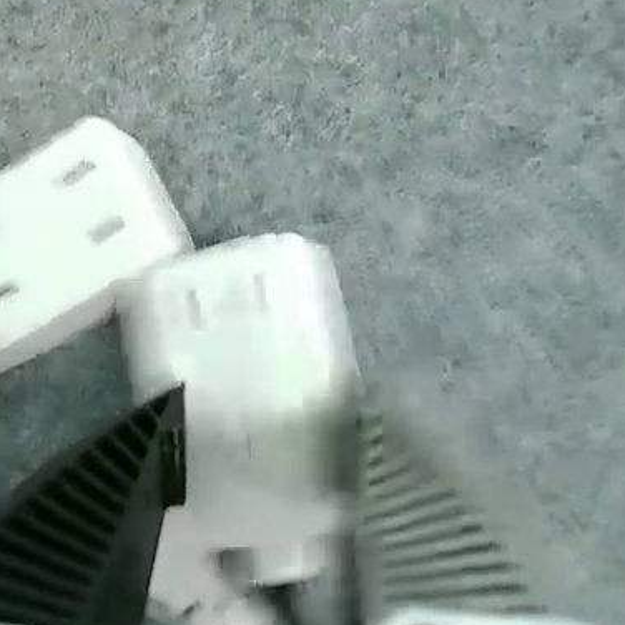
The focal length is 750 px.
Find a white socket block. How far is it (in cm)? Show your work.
Location: (240, 321)
Opposite edges: (217, 246), (287, 578)
Size in pixels = sqrt((287 - 217)**2 + (578 - 246)**2) = 339 px
Real size ~ 5.4 cm
Distance from the camera = focal length * real size / size in pixels = 750 * 5.4 / 339 = 11.9 cm
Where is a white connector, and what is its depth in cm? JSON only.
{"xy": [14, 271], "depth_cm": 12.3}
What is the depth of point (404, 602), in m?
0.081
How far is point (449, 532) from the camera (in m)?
0.091
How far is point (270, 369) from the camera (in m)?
0.119
